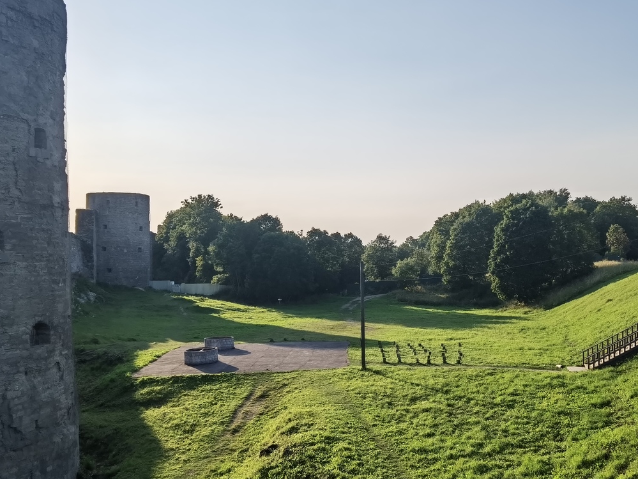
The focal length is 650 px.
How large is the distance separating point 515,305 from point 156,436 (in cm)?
3542

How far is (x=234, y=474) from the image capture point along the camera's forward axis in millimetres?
16598

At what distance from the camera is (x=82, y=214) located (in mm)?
54660

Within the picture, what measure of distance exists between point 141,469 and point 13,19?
37.1ft

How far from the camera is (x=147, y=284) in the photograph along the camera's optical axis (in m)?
58.3

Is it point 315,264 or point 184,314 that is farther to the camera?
point 315,264

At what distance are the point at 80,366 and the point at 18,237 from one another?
51.8 ft

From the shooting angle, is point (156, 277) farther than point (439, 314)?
Yes

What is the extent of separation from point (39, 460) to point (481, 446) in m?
10.2

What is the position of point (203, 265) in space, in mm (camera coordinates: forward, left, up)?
(70285, 11753, -2714)

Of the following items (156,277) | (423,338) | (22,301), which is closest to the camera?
(22,301)

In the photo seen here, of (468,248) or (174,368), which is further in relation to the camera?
(468,248)

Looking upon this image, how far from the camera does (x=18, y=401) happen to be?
48.5 feet

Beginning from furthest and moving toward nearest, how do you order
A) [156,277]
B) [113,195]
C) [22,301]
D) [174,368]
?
[156,277] > [113,195] > [174,368] > [22,301]

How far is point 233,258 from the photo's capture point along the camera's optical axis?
61716 mm

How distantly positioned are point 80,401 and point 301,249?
3701 centimetres

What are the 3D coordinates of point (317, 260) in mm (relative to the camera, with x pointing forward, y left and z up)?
(63923, -55, -2081)

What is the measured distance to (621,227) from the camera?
6115 cm

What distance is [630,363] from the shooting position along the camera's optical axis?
2036 centimetres

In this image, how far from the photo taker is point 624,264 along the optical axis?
149 feet

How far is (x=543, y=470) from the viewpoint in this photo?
14181 mm

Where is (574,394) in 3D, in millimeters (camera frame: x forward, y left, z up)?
(18231, -7502, -4557)

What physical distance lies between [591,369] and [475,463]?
8082mm
